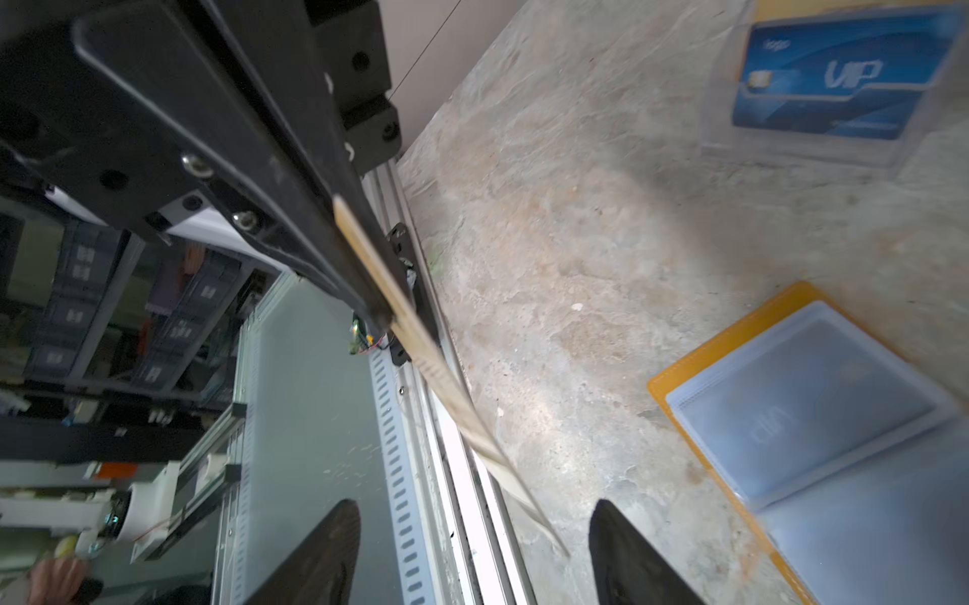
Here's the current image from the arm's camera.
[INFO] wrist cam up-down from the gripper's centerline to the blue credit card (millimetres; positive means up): 118
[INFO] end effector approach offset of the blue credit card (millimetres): 164
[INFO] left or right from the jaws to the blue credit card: right
